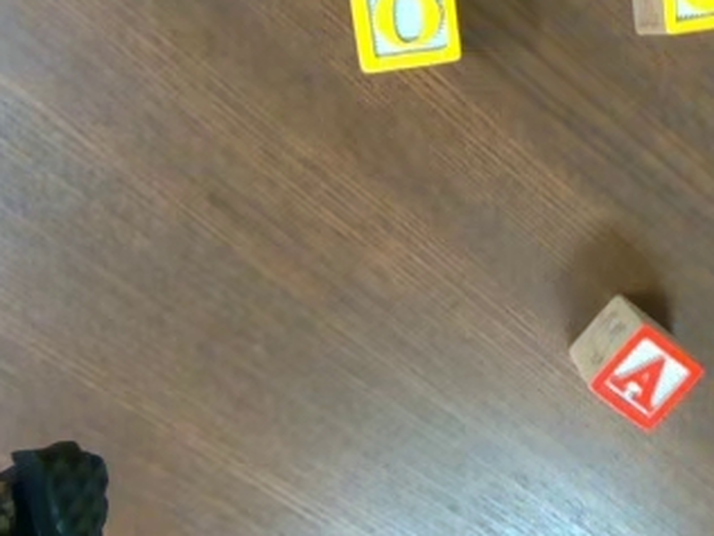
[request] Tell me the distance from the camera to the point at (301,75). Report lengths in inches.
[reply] 9.8
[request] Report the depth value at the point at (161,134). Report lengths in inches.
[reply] 10.2
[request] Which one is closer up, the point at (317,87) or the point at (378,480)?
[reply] point at (317,87)
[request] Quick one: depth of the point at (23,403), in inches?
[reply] 11.5
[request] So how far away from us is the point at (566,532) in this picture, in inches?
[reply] 11.8
